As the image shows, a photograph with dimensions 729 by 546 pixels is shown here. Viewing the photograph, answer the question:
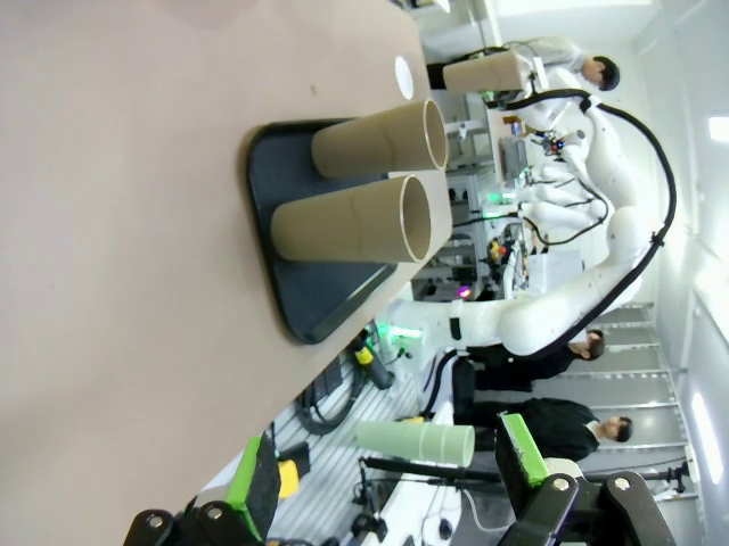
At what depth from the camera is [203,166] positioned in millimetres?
355

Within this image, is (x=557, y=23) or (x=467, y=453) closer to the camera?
(x=467, y=453)

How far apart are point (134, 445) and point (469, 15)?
4.130 metres

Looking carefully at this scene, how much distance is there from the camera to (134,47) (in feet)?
0.899

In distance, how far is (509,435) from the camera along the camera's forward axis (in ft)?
0.370

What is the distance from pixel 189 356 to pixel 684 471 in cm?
76.9

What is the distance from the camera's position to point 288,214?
0.428 m

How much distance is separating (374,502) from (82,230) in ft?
2.726

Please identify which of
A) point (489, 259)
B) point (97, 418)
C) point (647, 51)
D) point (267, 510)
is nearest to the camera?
point (267, 510)

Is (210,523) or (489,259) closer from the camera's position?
(210,523)

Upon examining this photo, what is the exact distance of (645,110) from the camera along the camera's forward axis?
12.214 feet

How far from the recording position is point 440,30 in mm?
3466

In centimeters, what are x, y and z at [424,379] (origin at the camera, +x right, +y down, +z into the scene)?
(19.4, 31.3, 126.3)

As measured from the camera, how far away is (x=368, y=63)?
66.7 centimetres

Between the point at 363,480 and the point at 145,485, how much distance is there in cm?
58.9

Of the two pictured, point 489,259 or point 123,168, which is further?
point 489,259

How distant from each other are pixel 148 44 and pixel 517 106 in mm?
810

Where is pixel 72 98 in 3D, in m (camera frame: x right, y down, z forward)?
(-0.213, -0.133, 0.231)

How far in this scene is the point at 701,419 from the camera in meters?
2.729

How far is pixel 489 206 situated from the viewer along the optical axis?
241.7 centimetres

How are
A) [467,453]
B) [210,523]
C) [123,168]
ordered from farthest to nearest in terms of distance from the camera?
[467,453] > [123,168] > [210,523]

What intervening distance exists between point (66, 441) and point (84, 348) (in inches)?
2.79

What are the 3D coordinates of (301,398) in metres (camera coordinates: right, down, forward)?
(-0.107, 0.210, 0.705)
